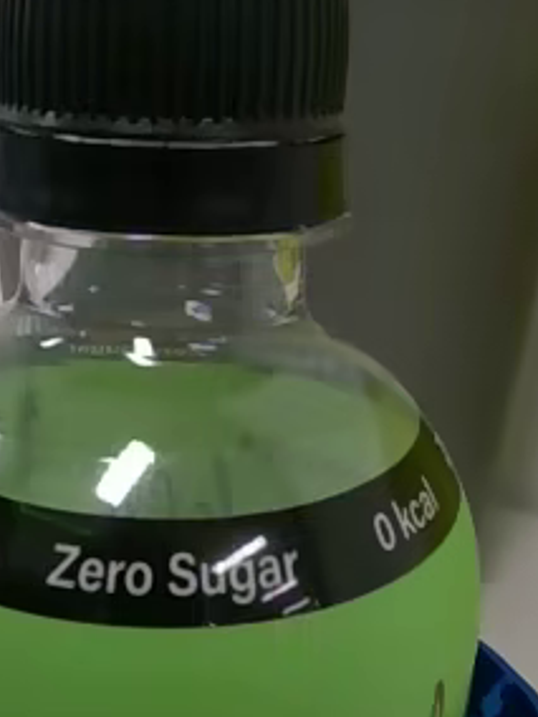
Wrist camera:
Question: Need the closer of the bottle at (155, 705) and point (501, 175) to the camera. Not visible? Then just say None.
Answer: the bottle at (155, 705)

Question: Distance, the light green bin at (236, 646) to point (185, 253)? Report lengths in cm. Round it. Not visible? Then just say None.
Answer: None

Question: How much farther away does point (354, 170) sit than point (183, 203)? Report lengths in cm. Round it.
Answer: 15 centimeters

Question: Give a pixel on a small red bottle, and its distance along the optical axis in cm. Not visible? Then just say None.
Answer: None

